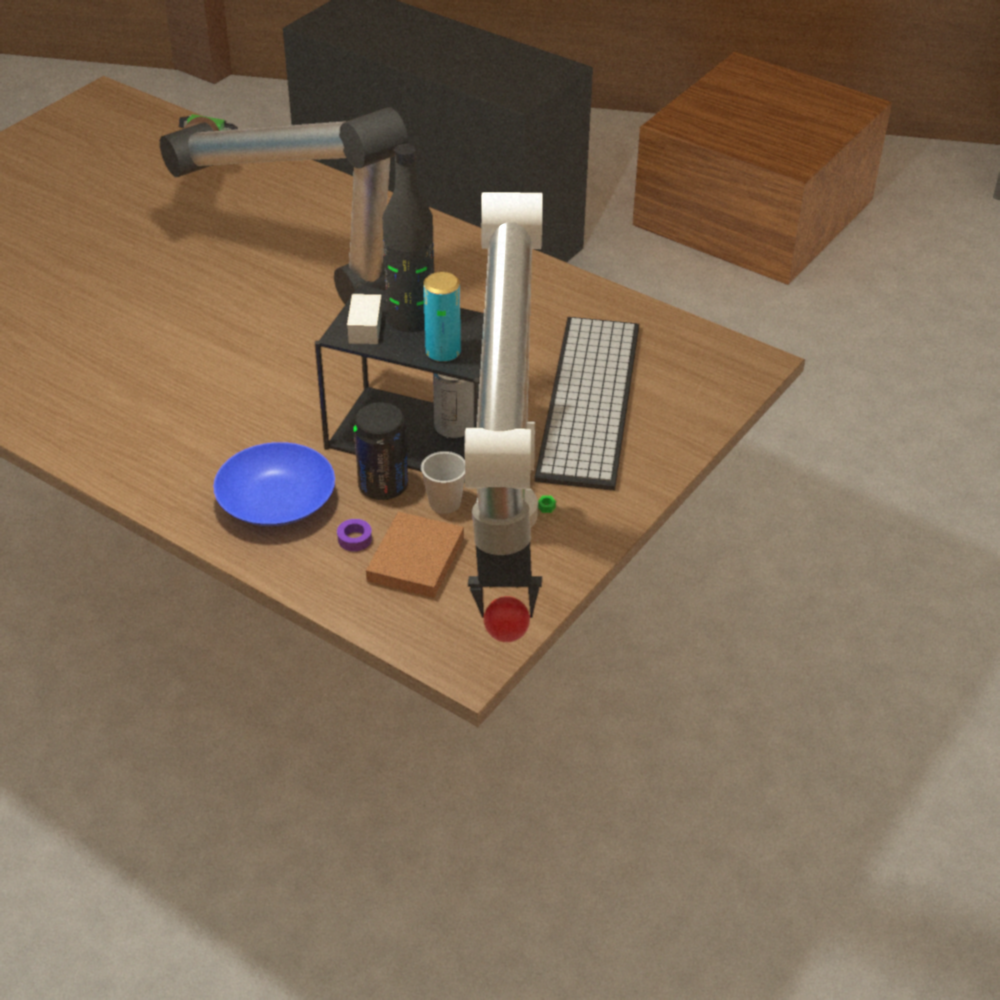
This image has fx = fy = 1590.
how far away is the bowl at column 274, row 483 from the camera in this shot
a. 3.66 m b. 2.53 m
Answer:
b.
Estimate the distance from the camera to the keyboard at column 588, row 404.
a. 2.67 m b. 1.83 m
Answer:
a.
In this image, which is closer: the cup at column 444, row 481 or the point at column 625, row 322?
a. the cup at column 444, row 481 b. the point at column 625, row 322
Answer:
a.
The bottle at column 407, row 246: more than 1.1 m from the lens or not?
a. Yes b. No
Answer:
a.
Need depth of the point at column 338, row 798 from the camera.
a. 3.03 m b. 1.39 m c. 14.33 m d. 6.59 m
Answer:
a.
